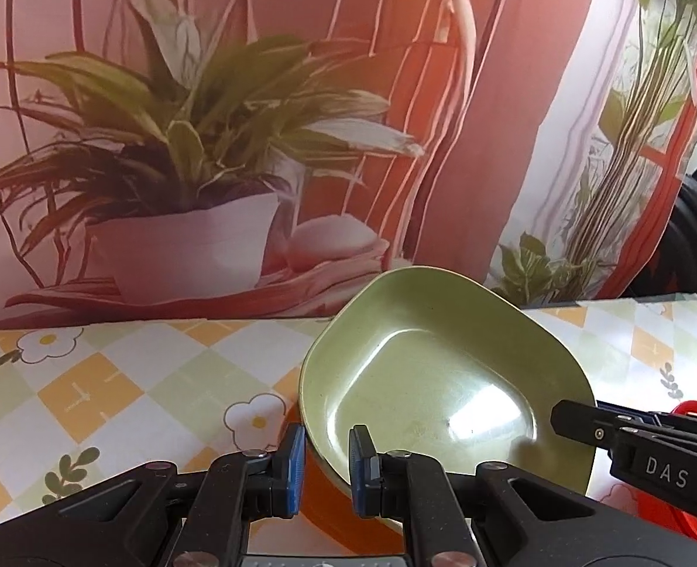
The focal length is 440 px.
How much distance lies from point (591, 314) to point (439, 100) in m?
0.253

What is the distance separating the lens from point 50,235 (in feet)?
0.841

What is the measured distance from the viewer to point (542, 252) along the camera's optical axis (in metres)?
0.531

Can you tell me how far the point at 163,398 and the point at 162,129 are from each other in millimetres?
169

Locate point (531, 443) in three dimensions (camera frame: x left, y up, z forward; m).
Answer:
(-0.095, -0.080, 0.200)

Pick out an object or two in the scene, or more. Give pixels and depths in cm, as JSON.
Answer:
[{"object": "green plate", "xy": [438, 379], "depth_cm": 21.5}]

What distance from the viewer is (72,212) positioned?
25.4 centimetres

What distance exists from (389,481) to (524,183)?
1.348 feet

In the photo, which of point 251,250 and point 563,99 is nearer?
point 251,250

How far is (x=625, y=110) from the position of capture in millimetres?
413

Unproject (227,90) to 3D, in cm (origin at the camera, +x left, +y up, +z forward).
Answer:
(7.2, 12.1, 24.7)

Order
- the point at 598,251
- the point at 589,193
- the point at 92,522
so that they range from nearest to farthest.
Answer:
the point at 92,522
the point at 589,193
the point at 598,251

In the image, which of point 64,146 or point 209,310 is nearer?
point 64,146

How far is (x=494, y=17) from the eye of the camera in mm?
278

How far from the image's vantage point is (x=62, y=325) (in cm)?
31.0

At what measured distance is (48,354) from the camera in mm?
260

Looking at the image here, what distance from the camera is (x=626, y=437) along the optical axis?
14.1 cm

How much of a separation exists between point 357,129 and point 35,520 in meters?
0.305
